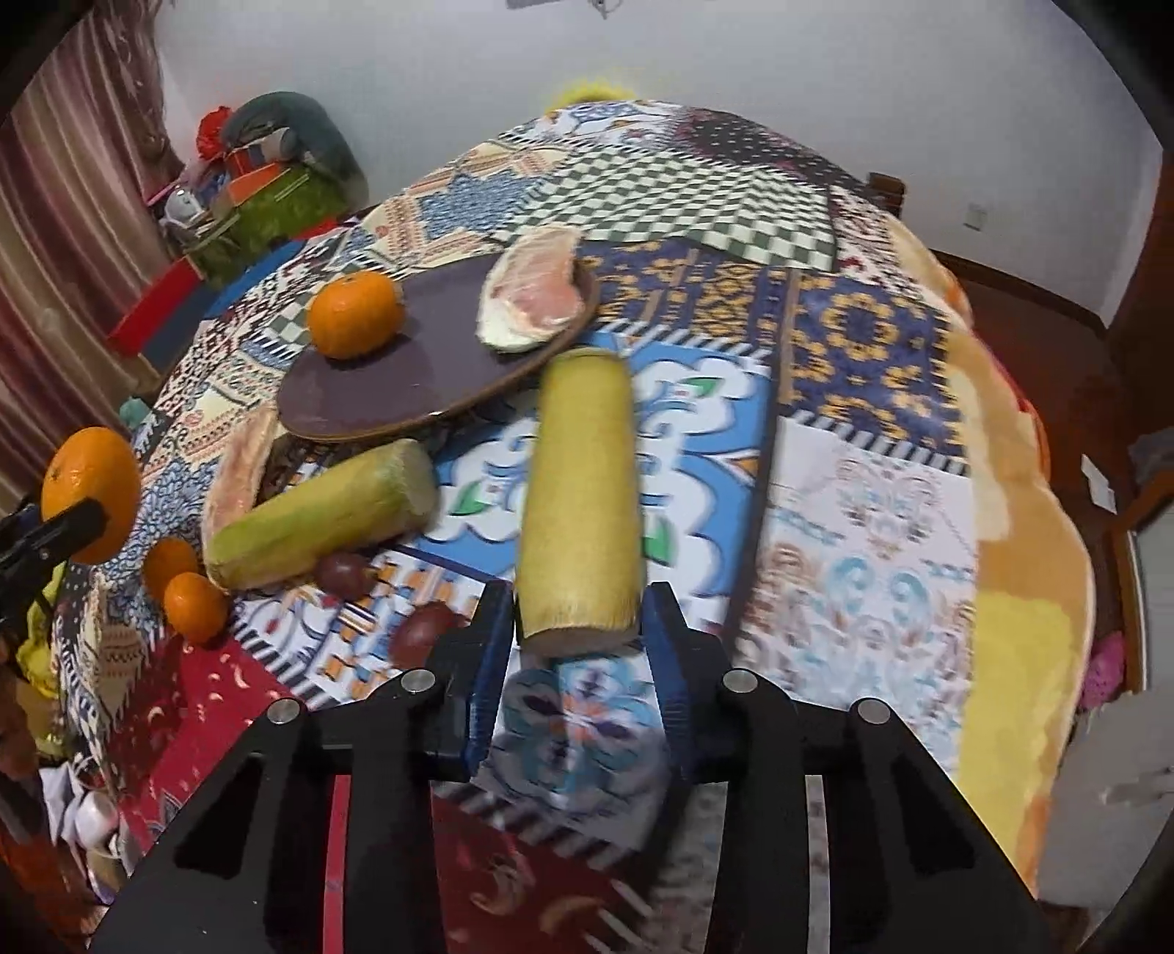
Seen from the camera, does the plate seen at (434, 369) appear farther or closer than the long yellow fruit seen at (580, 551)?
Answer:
farther
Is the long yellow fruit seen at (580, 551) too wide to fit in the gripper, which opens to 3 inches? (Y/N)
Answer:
N
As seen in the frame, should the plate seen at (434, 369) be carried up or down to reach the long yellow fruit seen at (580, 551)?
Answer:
down
